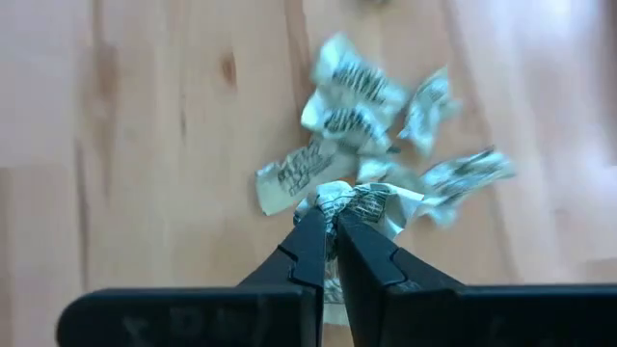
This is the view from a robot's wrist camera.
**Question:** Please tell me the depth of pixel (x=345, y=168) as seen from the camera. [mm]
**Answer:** It's 173 mm away.

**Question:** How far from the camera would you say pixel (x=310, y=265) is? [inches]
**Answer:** Pixel (x=310, y=265) sits about 2.6 in away.

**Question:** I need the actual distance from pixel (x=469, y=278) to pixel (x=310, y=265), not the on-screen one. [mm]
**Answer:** I get 147 mm.

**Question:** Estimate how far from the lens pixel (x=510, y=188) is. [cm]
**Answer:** 18.6 cm from the camera.

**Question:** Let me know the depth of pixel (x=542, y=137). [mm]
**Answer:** I'd say 192 mm.

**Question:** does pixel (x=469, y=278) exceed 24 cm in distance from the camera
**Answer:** No

